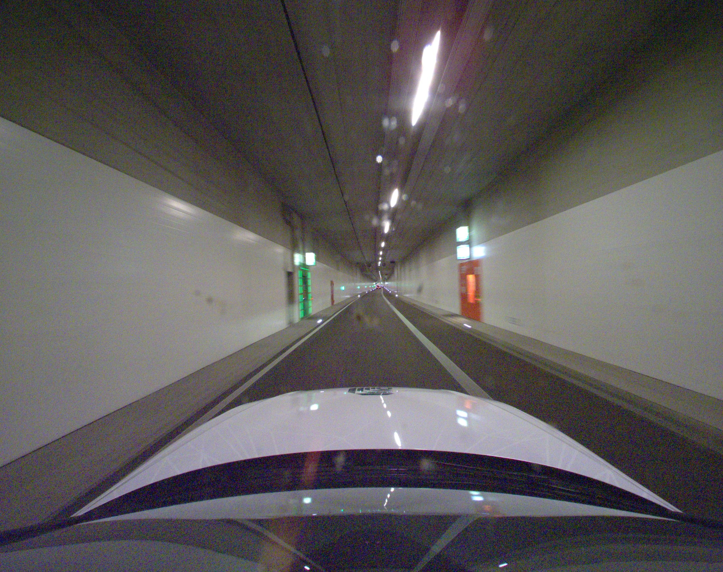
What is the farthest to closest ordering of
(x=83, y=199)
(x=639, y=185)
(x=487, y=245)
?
(x=487, y=245) > (x=639, y=185) > (x=83, y=199)

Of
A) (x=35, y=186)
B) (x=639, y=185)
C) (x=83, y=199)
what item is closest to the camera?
(x=35, y=186)

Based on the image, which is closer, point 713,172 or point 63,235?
point 63,235

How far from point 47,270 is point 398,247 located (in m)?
23.0

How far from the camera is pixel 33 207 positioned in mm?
2596

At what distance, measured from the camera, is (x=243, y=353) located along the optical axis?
634cm

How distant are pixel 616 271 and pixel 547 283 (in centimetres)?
189

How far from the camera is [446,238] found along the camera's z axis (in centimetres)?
1518

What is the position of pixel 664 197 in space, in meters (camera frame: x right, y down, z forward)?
(4.30, -1.24, 3.91)

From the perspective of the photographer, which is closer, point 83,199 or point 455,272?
point 83,199

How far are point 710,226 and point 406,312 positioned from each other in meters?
12.8

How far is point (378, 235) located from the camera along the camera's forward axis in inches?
695

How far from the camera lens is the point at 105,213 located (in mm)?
3289

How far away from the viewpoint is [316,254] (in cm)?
1608

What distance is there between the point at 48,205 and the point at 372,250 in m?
24.0

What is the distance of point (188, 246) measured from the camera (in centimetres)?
484

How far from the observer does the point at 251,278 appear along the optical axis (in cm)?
734

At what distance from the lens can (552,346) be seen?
6340 mm

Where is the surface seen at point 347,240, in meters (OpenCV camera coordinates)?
(-1.41, -3.22, 20.17)

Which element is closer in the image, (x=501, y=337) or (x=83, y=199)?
(x=83, y=199)

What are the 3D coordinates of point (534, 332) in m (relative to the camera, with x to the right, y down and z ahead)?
(4.47, 1.25, 7.20)

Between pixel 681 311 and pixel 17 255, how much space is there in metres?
7.70

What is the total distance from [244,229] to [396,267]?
45374 mm
